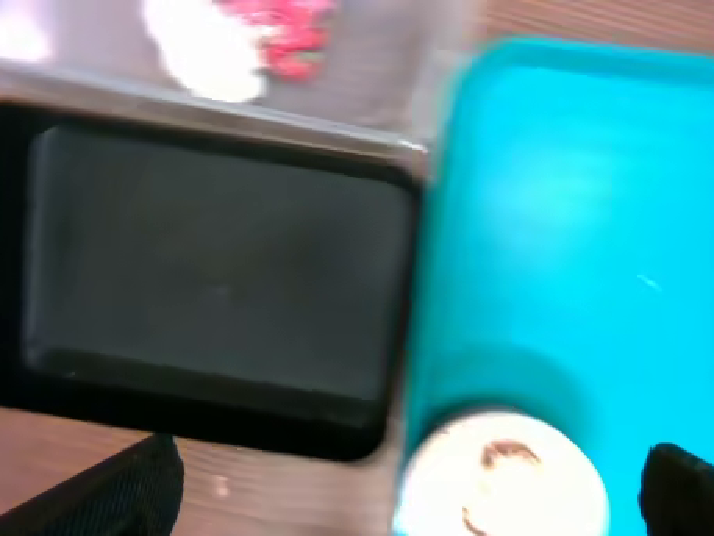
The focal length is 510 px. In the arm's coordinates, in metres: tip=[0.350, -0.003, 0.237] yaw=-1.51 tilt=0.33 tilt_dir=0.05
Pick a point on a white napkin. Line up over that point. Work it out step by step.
White napkin: at (202, 57)
Going straight down, the gripper lands at: (410, 288)
Error right in the picture ≈ -0.132 m
Error up in the picture ≈ 0.145 m
Picture right, in the arm's axes = (cos(yaw), sin(yaw)) = (cos(-1.51), sin(-1.51)) = (0.061, -0.998)
Picture up, in the arm's axes = (-sin(yaw), cos(yaw)) = (0.998, 0.061)
Move = error right · picture right + error up · picture up = -0.132 · (0.061, -0.998) + 0.145 · (0.998, 0.061) = (0.137, 0.141) m
Goal = tip + move = (0.350, -0.003) + (0.137, 0.141) = (0.487, 0.138) m
Length of the move = √(0.137² + 0.141²) = 0.197 m
Lined up already (within 0.02 m)? 0.197 ≥ 0.02, so no
